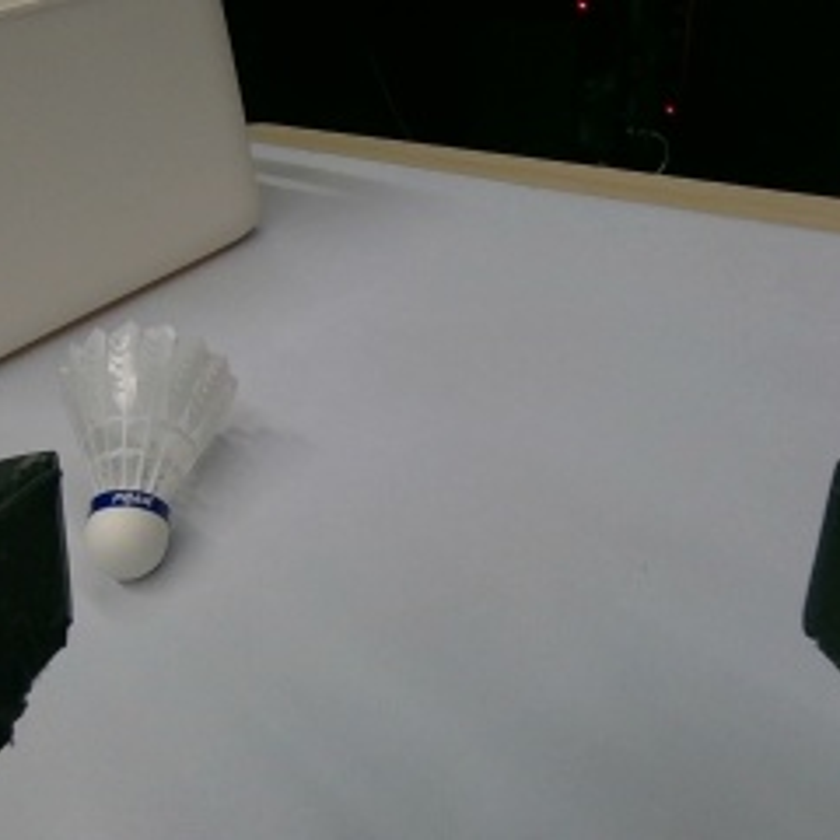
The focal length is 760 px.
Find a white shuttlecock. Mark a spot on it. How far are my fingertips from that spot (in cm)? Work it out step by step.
Where the fingertips would meet: at (419, 464), depth ≈ 11.2 cm
White shuttlecock: at (145, 383), depth ≈ 25.3 cm
Ahead = object depth - fingertip depth = 25.3 - 11.2 = 14.1 cm
Right of the fingertips ≈ -8.0 cm
Down from the fingertips ≈ -1.9 cm
Distance = sqrt(ahead^2 + right^2 + down^2) = sqrt(14.1^2 + (-8.0)^2 + (-1.9)^2) = 16.3 cm
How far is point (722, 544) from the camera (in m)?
0.217
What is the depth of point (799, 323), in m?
0.300
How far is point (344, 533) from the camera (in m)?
0.246
